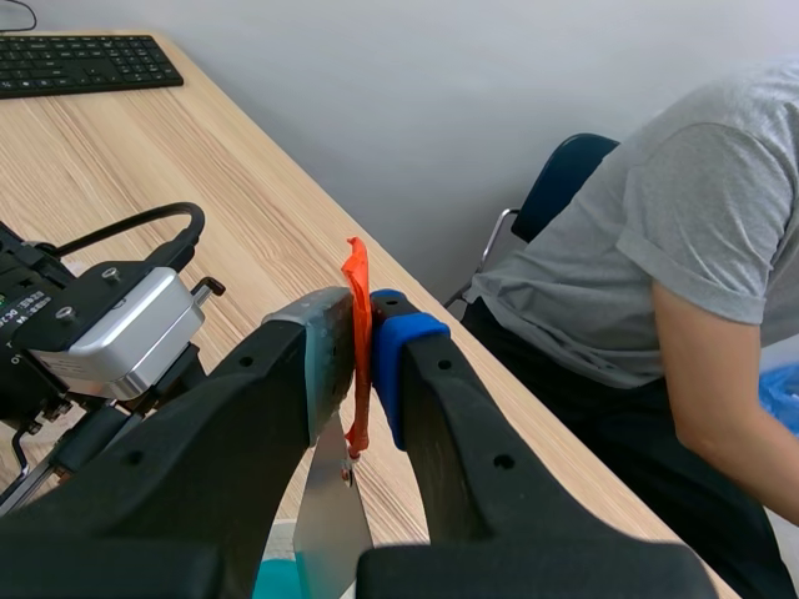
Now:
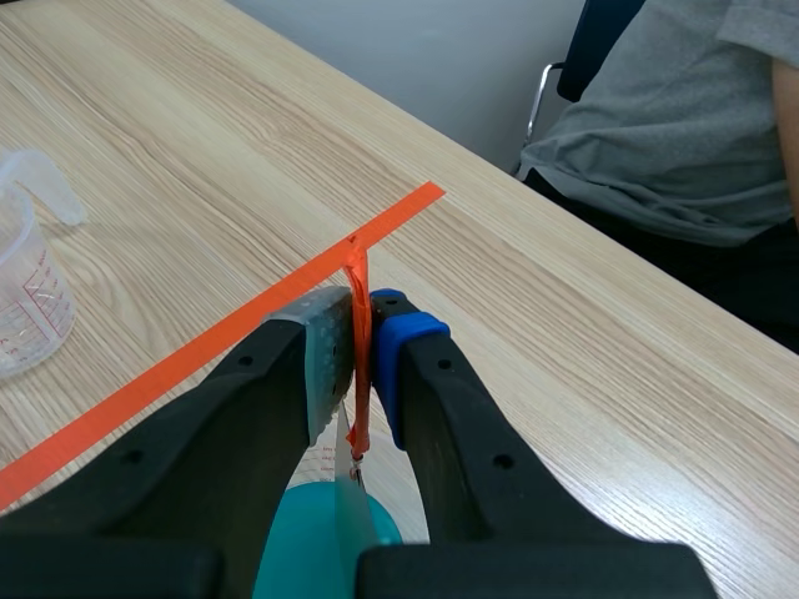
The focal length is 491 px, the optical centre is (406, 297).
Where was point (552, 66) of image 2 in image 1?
[509, 211]
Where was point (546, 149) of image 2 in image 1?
[492, 282]
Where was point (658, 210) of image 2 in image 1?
[572, 352]
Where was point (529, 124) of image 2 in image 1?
[484, 252]
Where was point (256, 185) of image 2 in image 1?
[259, 299]
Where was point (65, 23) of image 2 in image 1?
[120, 123]
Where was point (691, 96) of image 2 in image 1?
[604, 273]
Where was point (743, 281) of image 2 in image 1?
[629, 420]
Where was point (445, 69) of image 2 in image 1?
[421, 192]
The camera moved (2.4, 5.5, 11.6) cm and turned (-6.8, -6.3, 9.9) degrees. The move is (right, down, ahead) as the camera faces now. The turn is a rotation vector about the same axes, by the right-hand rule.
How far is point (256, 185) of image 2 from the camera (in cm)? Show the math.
Same point in image 1: (259, 299)
Lens distortion: small
With the camera's turn undone = (259, 299) rotated by (6.8, 6.3, -9.9) degrees = (313, 262)
Shift in y = 262 - 185 = 77 px
Pixels from centre = 262 - 297 = -35 px
Depth = (focal length · move down - pixels from centre · move ahead) / shift = (491 · 5.5 - (-35) · 11.6) / 77 = (2700.5 - (-406)) / 77 = 3106.5 / 77 = 40.3 cm
